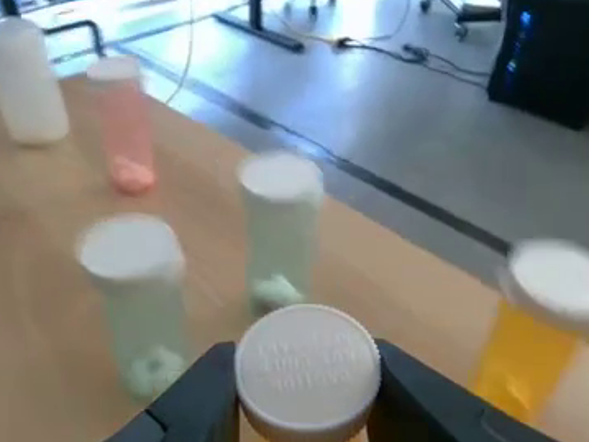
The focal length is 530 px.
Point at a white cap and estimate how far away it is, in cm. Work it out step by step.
Pixel: (307, 354)
Edge pixels: (237, 377), (379, 377)
Span in pixels = 379 - 237 = 142 px
Physical span ≈ 2.4 cm
Distance from the camera = focal length · physical span / span in pixels = 530 · 2.4 / 142 = 9.0 cm
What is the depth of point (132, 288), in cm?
13.8
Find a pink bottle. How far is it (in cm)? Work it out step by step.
Pixel: (115, 74)
Edge pixels: (110, 57), (140, 192)
Span in pixels = √((140 - 110)² + (192 - 57)²) = 138 px
Physical span ≈ 6.4 cm
Distance from the camera = focal length · physical span / span in pixels = 530 · 6.4 / 138 = 24.6 cm
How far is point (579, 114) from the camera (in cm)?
225.8
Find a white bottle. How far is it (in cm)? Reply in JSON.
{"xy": [31, 105], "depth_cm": 28.8}
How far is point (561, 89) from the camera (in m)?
2.273
